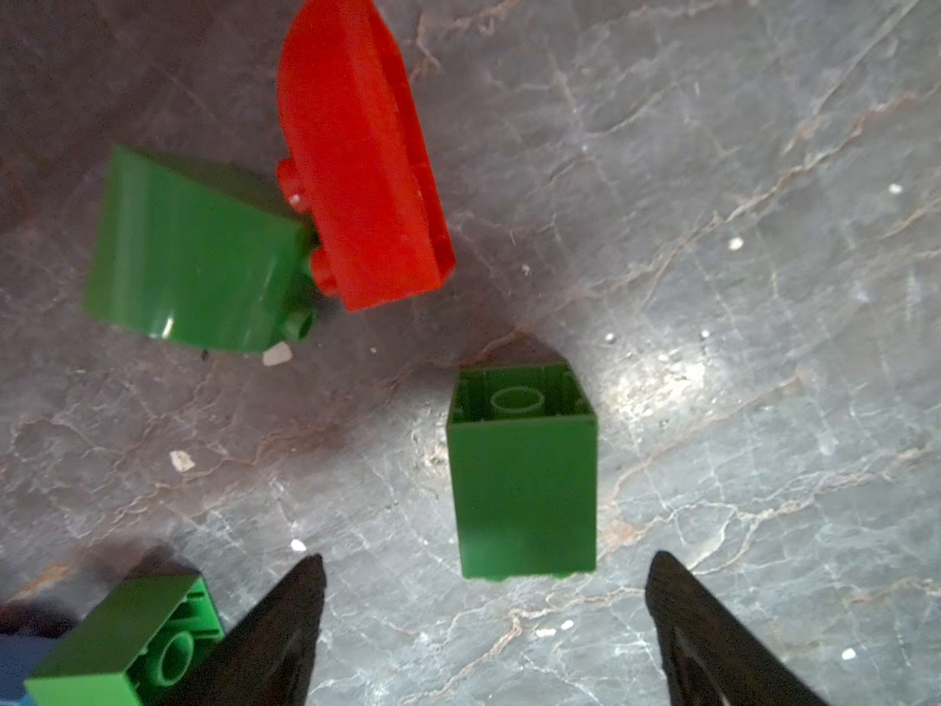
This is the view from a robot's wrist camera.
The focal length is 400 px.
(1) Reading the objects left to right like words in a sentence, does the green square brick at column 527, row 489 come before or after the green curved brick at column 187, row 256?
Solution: after
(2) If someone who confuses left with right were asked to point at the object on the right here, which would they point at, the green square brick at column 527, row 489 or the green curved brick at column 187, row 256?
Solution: the green curved brick
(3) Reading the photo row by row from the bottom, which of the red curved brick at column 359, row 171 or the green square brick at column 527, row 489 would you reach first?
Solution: the green square brick
